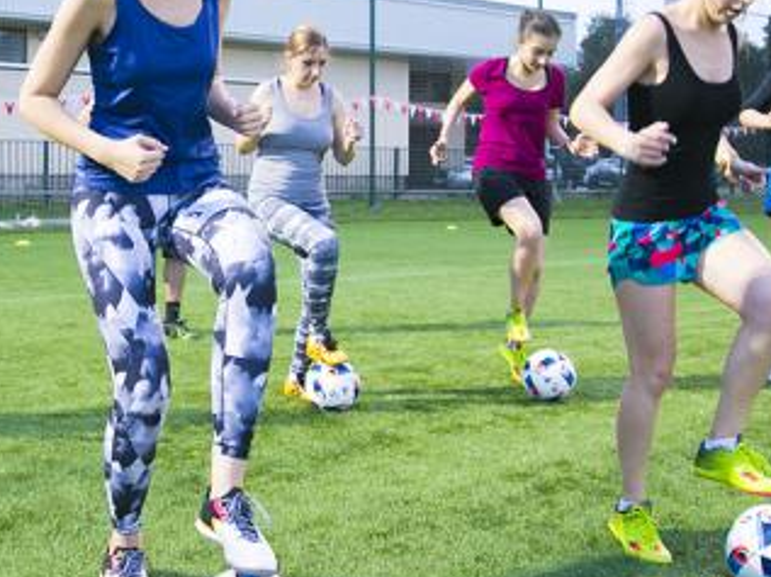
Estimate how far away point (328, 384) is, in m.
5.320
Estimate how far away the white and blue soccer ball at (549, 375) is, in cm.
559.8
